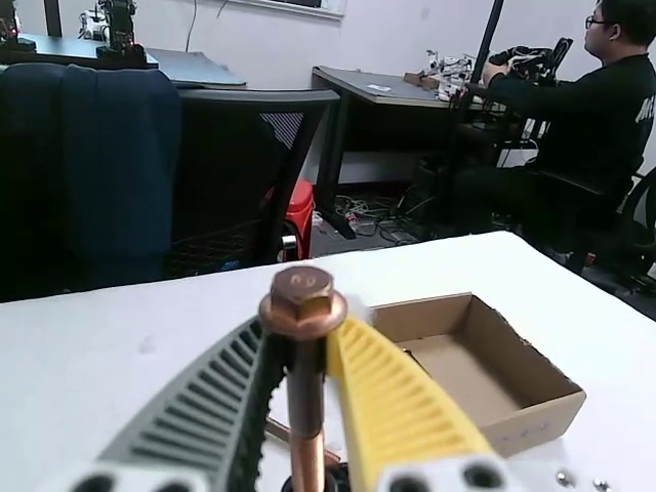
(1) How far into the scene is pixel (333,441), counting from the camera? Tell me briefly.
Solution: That's 369 millimeters.
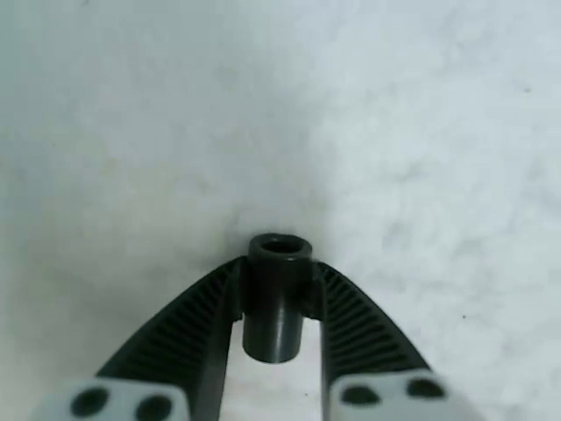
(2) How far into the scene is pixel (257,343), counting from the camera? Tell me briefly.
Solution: That's 118 millimeters.
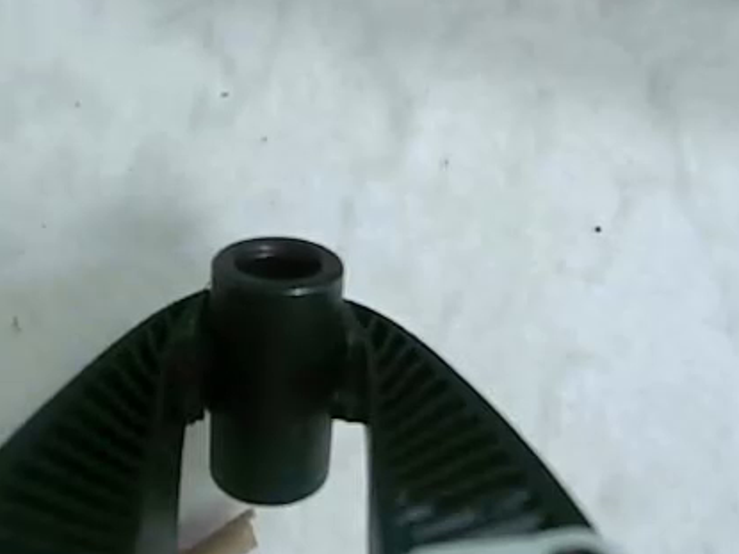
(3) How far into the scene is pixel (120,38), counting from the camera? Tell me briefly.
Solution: That's 141 millimeters.
